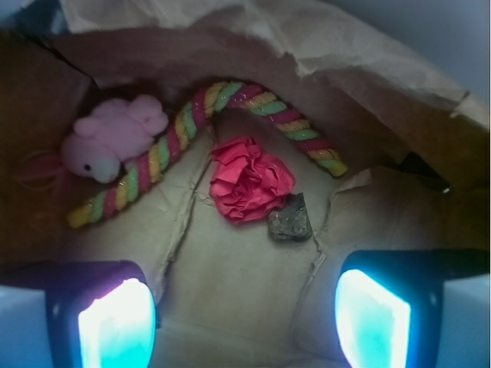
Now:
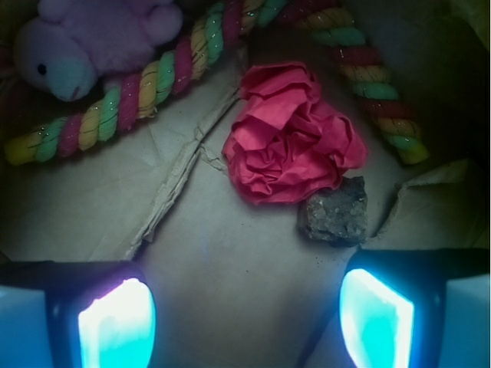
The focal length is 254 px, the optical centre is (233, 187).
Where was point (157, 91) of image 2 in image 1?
[160, 163]
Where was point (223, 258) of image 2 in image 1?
[224, 263]
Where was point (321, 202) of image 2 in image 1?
[276, 215]
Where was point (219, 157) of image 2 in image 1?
[208, 197]
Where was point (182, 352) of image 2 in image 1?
[208, 332]
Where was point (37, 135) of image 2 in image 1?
[89, 206]
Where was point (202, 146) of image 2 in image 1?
[196, 191]
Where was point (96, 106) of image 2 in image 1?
[123, 181]
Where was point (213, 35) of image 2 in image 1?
[189, 124]
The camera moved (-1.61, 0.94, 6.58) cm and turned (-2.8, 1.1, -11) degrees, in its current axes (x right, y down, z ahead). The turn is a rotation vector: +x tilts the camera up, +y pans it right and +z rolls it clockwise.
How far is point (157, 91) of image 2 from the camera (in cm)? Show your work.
In image 1: (160, 163)
Lens distortion: small
With the camera's turn undone = (160, 163) rotated by (2.8, -1.1, 11) degrees = (161, 136)
Disparity in y = 136 − 91 = 45 px
Pixels from centre = 136 − 187 = -51 px
Depth = (focal length × move down − pixels from centre × move ahead) / disparity = (254 × 0.94 − (-51) × 6.58) / 45 = (238.76 − (-335.58)) / 45 = 574.34 / 45 = 12.8 cm
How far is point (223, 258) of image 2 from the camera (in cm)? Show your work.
In image 1: (224, 263)
Lens distortion: small
With the camera's turn undone = (224, 263) rotated by (2.8, -1.1, 11) degrees = (206, 246)
Disparity in x = 206 − 223 = -17 px
Pixels from centre = 206 − 233 = -27 px
Depth = (focal length × move right − pixels from centre × move ahead) / disparity = (254 × (-1.61) − (-27) × 6.58) / (-17) = (-408.94 − (-177.66)) / (-17) = -231.28 / (-17) = 13.6 cm
